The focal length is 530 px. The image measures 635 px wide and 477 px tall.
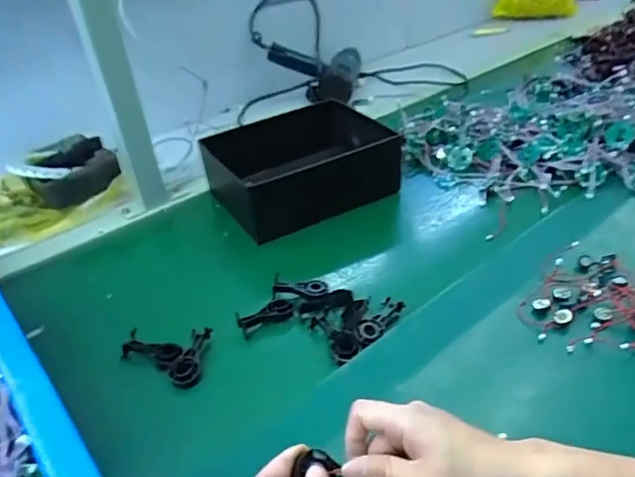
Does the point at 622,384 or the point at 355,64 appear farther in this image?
the point at 355,64

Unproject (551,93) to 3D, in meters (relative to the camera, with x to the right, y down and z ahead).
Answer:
(0.425, -0.264, 0.956)

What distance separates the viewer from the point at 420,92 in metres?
1.048

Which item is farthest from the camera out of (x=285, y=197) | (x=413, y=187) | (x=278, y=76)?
(x=278, y=76)

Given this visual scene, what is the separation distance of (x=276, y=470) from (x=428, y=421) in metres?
0.105

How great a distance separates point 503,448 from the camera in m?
0.333

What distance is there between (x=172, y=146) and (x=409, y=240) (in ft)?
1.377

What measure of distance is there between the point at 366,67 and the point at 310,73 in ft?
0.562

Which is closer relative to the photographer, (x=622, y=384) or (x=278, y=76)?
(x=622, y=384)

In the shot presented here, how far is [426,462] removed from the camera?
0.329 meters

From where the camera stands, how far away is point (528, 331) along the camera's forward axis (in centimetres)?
50.6

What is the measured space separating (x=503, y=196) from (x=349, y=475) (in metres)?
0.471

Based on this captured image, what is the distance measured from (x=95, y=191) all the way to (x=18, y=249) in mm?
127

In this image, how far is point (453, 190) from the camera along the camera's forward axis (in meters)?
0.736

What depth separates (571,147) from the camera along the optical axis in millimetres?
731

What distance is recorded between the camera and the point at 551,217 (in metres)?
0.664

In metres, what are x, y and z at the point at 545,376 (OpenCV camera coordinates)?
(0.208, 0.125, 0.479)

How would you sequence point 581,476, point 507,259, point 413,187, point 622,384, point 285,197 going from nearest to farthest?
point 581,476
point 622,384
point 507,259
point 285,197
point 413,187

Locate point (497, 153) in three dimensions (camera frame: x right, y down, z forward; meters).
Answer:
(0.261, -0.124, 0.765)

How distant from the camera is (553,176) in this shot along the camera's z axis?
0.724 m

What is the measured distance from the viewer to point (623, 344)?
1.551 feet

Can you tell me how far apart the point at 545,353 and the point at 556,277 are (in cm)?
10.0

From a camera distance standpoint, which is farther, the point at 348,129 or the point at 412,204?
the point at 348,129
